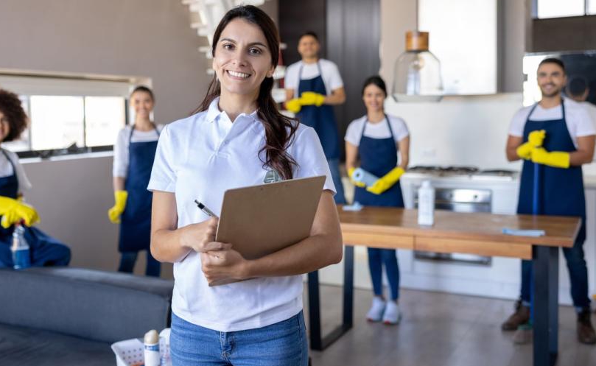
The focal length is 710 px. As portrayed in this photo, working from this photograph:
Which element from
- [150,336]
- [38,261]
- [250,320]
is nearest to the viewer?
[250,320]

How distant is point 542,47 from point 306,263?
7583 millimetres

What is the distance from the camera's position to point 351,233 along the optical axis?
370 cm

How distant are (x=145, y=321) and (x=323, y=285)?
2762mm

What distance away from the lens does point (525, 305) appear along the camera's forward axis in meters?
4.20

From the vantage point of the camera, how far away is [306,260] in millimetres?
1421

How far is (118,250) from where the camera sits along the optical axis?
4642 mm

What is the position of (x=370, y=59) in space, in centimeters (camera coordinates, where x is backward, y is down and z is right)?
(-764, -133, 77)

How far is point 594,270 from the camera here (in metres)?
4.78

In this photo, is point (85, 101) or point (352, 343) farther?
point (85, 101)

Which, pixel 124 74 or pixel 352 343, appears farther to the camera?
pixel 124 74

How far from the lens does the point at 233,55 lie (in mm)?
1479

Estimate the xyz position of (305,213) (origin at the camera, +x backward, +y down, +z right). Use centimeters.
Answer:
(-141, 6, 1)

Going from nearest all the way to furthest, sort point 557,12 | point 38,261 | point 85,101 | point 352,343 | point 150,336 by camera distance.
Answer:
point 150,336 < point 38,261 < point 352,343 < point 85,101 < point 557,12

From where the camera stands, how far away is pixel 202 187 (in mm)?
1443

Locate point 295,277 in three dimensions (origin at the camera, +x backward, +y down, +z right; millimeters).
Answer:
(-1492, 199, -6)

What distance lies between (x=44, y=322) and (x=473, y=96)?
11.8 ft

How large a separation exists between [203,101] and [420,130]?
4.19 meters

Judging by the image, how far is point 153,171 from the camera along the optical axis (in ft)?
4.93

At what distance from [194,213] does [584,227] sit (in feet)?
10.6

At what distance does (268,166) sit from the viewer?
145cm

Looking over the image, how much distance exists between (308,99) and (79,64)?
152 centimetres

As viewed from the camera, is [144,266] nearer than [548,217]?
No
